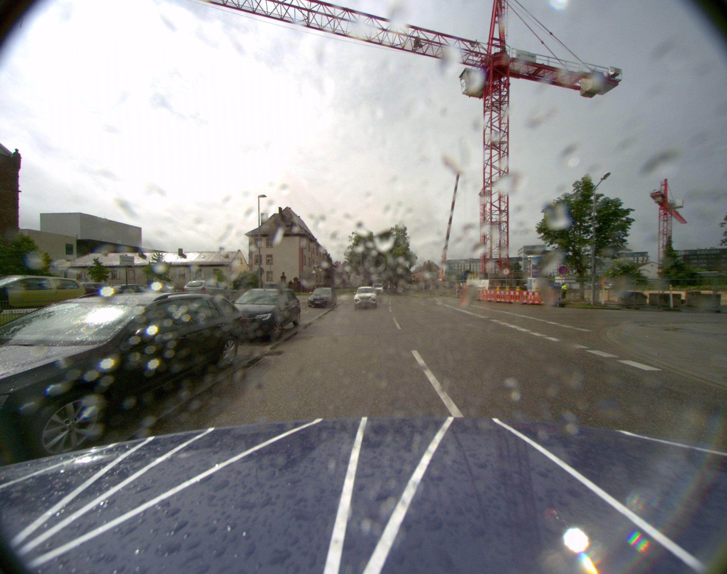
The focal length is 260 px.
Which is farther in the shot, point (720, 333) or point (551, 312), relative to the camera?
point (551, 312)

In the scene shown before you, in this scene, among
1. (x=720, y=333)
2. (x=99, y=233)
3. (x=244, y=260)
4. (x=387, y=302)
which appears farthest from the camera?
(x=99, y=233)

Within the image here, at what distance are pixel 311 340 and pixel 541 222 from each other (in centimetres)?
1973

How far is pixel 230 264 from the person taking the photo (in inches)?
2006

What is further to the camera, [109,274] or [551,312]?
[109,274]

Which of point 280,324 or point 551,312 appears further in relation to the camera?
point 551,312

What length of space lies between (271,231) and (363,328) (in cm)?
4651

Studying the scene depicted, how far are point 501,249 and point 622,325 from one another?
21899mm

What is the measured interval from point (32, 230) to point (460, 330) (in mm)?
87397

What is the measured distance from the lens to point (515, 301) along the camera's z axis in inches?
820

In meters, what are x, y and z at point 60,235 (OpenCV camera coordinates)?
(-69.92, -12.53, 58.70)

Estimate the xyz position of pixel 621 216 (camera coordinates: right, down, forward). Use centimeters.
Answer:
(1763, -502, 1752)

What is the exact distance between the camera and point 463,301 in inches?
925

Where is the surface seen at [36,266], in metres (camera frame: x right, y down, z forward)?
(-35.17, -2.53, 27.29)

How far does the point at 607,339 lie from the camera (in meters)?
7.22

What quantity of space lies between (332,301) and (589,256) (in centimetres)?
1993

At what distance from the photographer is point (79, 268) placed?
175ft

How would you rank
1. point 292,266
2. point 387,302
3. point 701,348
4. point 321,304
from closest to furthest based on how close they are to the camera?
point 701,348 → point 321,304 → point 387,302 → point 292,266

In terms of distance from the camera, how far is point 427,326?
32.3 ft

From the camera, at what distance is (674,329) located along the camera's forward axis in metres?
9.32

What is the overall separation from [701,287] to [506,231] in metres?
32.3

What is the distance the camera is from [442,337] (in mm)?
7653

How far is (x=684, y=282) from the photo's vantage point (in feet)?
129
